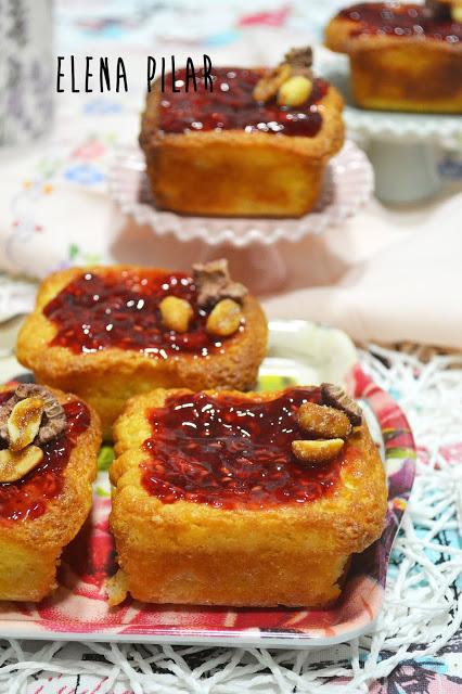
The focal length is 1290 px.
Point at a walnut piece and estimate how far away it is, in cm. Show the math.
Pixel: (216, 284)
Edges: (192, 268), (242, 299)
Apparent size = sqrt((242 - 192)^2 + (299 - 268)^2) = 59 px
Real size ≈ 2.4 cm
Depth = focal length * real size / apparent size = 1290 * 2.4 / 59 = 52.5 cm
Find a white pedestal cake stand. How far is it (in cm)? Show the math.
Pixel: (246, 231)
Edges: (127, 214), (368, 198)
Apparent size = sqrt((368 - 127)^2 + (214 - 198)^2) = 242 px
Real size ≈ 11.1 cm
Depth = focal length * real size / apparent size = 1290 * 11.1 / 242 = 59.2 cm
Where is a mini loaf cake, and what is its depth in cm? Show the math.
Pixel: (242, 497)
Edges: (112, 514), (383, 477)
Apparent size = sqrt((383 - 112)^2 + (514 - 477)^2) = 274 px
Real size ≈ 9.2 cm
Depth = focal length * real size / apparent size = 1290 * 9.2 / 274 = 43.3 cm
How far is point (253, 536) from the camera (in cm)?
42.5
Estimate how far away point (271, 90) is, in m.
0.576
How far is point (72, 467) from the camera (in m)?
0.441
